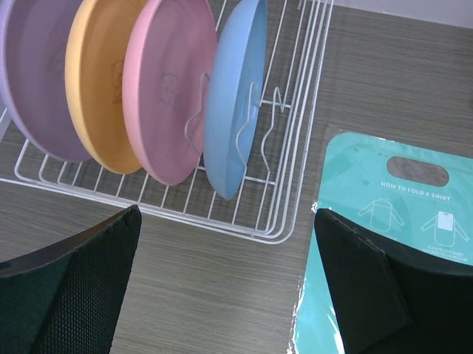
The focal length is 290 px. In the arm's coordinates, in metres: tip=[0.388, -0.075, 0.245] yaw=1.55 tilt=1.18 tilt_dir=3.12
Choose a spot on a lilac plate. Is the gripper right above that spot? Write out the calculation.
Lilac plate: pixel (35, 27)
Going straight down, the gripper lands at: (233, 247)
Offset right in the image: about -0.171 m
Offset up in the image: about 0.172 m
Image right, in the arm's axes = (cos(yaw), sin(yaw)) = (cos(1.55), sin(1.55)) = (0.021, 1.000)
Image up, in the arm's axes = (-sin(yaw), cos(yaw)) = (-1.000, 0.021)
Move = offset right * image right + offset up * image up = -0.171 * (0.021, 1.000) + 0.172 * (-1.000, 0.021) = (-0.176, -0.167) m
Goal = tip + move = (0.388, -0.075) + (-0.176, -0.167) = (0.212, -0.242) m
Length of the move = sqrt((-0.176)^2 + (-0.167)^2) = 0.243 m
Lined up (within 0.02 m)? 0.243 >= 0.02, so no
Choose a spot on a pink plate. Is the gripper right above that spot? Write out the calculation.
Pink plate: pixel (171, 48)
Going straight down, the gripper lands at: (233, 247)
Offset right in the image: about -0.059 m
Offset up in the image: about 0.178 m
Image right, in the arm's axes = (cos(yaw), sin(yaw)) = (cos(1.55), sin(1.55)) = (0.021, 1.000)
Image up, in the arm's axes = (-sin(yaw), cos(yaw)) = (-1.000, 0.021)
Move = offset right * image right + offset up * image up = -0.059 * (0.021, 1.000) + 0.178 * (-1.000, 0.021) = (-0.179, -0.055) m
Goal = tip + move = (0.388, -0.075) + (-0.179, -0.055) = (0.209, -0.130) m
Length of the move = sqrt((-0.179)^2 + (-0.055)^2) = 0.187 m
Lined up (within 0.02 m)? 0.187 >= 0.02, so no
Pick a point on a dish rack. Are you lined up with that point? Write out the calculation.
Dish rack: pixel (260, 214)
Going straight down, the gripper lands at: (233, 247)
Offset right in the image: about 0.035 m
Offset up in the image: about 0.041 m
Image right, in the arm's axes = (cos(yaw), sin(yaw)) = (cos(1.55), sin(1.55)) = (0.021, 1.000)
Image up, in the arm's axes = (-sin(yaw), cos(yaw)) = (-1.000, 0.021)
Move = offset right * image right + offset up * image up = 0.035 * (0.021, 1.000) + 0.041 * (-1.000, 0.021) = (-0.040, 0.036) m
Goal = tip + move = (0.388, -0.075) + (-0.040, 0.036) = (0.348, -0.039) m
Length of the move = sqrt((-0.040)^2 + 0.036^2) = 0.054 m
Lined up (within 0.02 m)? 0.054 >= 0.02, so no
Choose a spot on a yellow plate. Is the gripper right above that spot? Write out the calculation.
Yellow plate: pixel (102, 26)
Going straight down, the gripper lands at: (233, 247)
Offset right in the image: about -0.111 m
Offset up in the image: about 0.171 m
Image right, in the arm's axes = (cos(yaw), sin(yaw)) = (cos(1.55), sin(1.55)) = (0.021, 1.000)
Image up, in the arm's axes = (-sin(yaw), cos(yaw)) = (-1.000, 0.021)
Move = offset right * image right + offset up * image up = -0.111 * (0.021, 1.000) + 0.171 * (-1.000, 0.021) = (-0.173, -0.107) m
Goal = tip + move = (0.388, -0.075) + (-0.173, -0.107) = (0.215, -0.182) m
Length of the move = sqrt((-0.173)^2 + (-0.107)^2) = 0.203 m
Lined up (within 0.02 m)? 0.203 >= 0.02, so no
